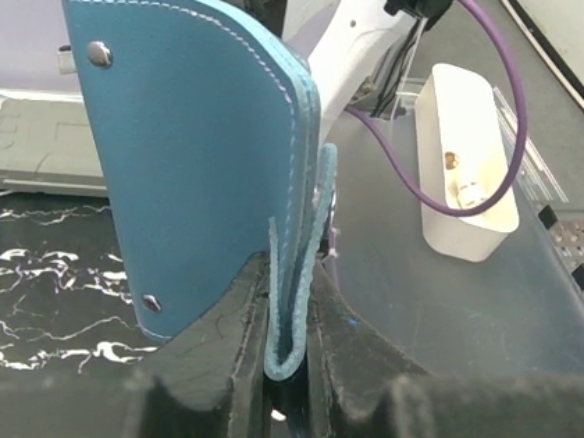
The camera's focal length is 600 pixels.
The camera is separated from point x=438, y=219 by 0.794 meters.
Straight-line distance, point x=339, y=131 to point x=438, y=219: 0.225 meters.
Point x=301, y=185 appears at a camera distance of 0.119 meters.
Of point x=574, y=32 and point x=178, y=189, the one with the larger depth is point x=574, y=32.
